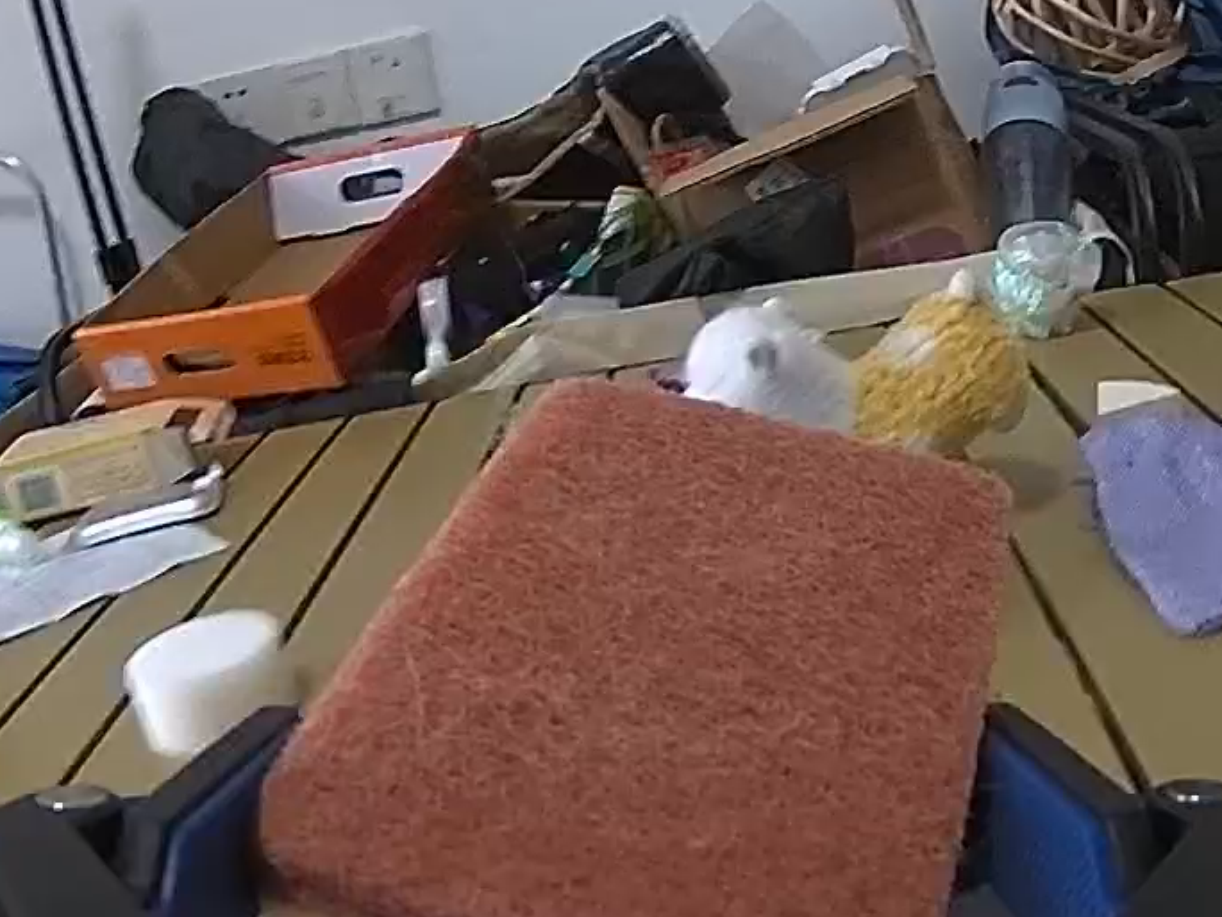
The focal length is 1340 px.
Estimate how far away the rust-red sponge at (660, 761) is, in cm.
14.2
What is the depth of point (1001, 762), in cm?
13.5
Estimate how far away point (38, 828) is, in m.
0.095
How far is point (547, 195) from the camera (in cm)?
125.7
